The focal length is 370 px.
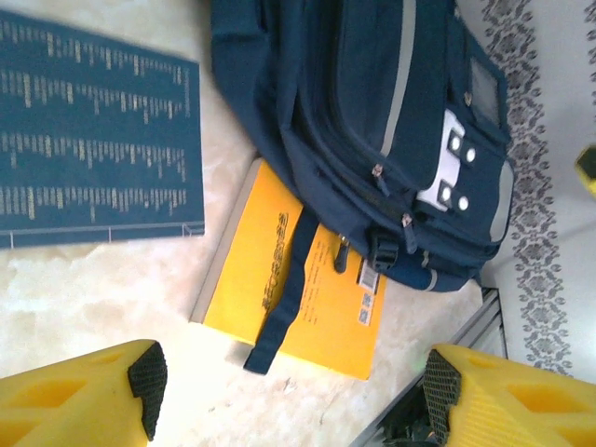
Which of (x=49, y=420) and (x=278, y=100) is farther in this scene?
(x=278, y=100)

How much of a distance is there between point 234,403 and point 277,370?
4.8 cm

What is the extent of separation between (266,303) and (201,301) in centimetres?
5.4

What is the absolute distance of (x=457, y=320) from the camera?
22.56 inches

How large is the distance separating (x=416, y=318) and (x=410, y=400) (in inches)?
4.06

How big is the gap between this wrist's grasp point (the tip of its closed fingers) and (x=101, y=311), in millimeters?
180

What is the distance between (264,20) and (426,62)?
18.5cm

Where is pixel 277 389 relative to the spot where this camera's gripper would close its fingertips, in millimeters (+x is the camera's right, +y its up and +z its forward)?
(-13, -109, 226)

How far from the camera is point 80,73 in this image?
21.5 centimetres

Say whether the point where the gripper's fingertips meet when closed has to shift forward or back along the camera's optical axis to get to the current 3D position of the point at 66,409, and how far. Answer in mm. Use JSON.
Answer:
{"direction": "back", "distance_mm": 34}

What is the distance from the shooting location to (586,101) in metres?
0.55

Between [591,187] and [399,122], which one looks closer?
[591,187]

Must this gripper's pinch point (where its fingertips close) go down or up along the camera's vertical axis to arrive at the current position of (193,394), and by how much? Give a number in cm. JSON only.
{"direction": "down", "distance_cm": 8.8}

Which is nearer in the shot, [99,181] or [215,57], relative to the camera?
[99,181]

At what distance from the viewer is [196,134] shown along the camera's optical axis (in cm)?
26.5

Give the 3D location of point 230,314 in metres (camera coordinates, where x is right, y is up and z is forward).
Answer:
(-0.046, -0.065, 0.273)

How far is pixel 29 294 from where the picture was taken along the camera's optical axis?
202mm

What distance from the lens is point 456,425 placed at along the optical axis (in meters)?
0.08

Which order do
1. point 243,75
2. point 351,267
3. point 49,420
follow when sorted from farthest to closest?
point 351,267 → point 243,75 → point 49,420

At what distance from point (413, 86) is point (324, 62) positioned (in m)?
0.11

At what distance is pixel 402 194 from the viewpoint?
0.36m

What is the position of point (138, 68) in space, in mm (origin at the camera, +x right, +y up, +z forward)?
(-100, 103, 238)

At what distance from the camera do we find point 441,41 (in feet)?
1.27

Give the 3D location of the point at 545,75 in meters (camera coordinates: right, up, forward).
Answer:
(0.402, 0.239, 0.574)

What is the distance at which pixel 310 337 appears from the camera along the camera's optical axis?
0.33 metres

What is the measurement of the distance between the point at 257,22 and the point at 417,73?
0.17 metres

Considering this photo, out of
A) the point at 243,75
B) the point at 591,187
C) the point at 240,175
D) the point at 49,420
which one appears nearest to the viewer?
the point at 49,420
